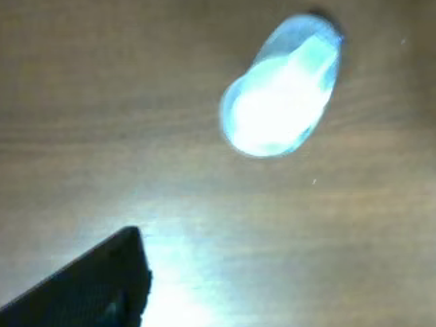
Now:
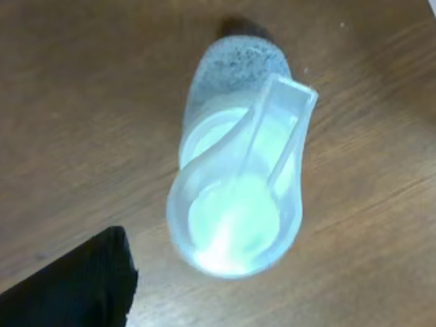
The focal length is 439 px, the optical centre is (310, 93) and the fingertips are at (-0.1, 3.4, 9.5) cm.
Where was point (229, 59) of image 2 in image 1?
[300, 30]
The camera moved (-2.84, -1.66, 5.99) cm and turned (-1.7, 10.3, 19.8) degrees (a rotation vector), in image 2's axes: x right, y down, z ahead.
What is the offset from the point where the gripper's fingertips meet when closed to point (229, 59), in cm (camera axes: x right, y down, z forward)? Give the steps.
In image 1: (300, 30)
Lens distortion: small
Corrected for the turn = (300, 30) rotated by (1.7, -10.3, -19.8) degrees = (197, 36)
Shift in x = 197 − 229 = -32 px
Pixels from centre = 197 − 310 = -113 px
Depth = (focal length × move right − pixels from centre × move ahead) / shift = (439 × (-2.84) − (-113) × 5.99) / (-32) = (-1246.76 − (-676.87)) / (-32) = -569.89 / (-32) = 17.8 cm
Right of the camera = (x − centre x) × depth / focal length = (229 − 310) × 17.8 / 439 = -3.3 cm
Down from the camera = (y − centre y) × depth / focal length = (59 − 93) × 17.8 / 439 = -1.4 cm
From the fingertips = (right, down, depth) − fingertips = (-3.3, -1.4, 17.8) − (-0.1, 3.4, 9.5) = (-3.2, -4.8, 8.3) cm
Is that point where the fingertips would close? no
